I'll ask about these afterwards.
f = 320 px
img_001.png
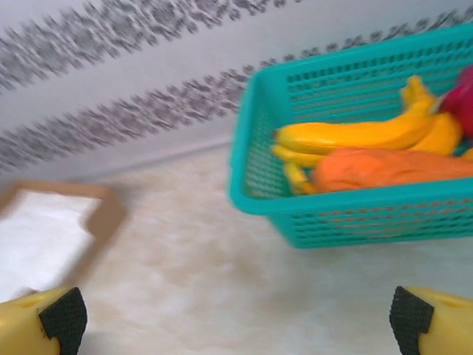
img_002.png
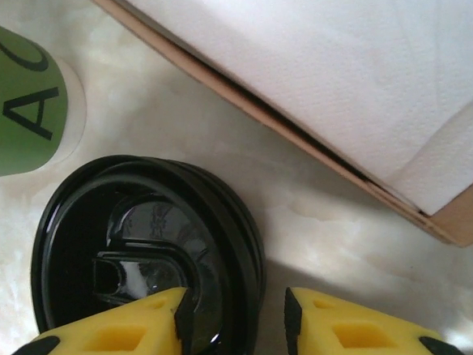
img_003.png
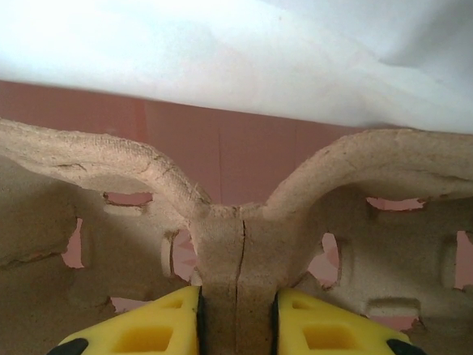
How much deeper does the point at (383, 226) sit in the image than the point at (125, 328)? about 4.0 centimeters
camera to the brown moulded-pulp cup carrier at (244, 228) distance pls about 8.1 centimeters
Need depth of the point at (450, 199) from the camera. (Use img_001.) about 21.0 centimeters
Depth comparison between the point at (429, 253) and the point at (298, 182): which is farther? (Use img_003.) the point at (429, 253)
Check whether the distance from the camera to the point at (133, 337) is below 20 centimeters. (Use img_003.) yes
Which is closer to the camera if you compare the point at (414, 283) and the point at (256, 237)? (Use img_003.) the point at (256, 237)
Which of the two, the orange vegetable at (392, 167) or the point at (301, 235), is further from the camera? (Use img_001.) the point at (301, 235)
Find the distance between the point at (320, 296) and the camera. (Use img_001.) about 28.8 centimeters
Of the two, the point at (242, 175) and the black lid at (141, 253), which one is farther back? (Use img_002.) the point at (242, 175)
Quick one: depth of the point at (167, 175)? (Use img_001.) about 49.7 centimeters
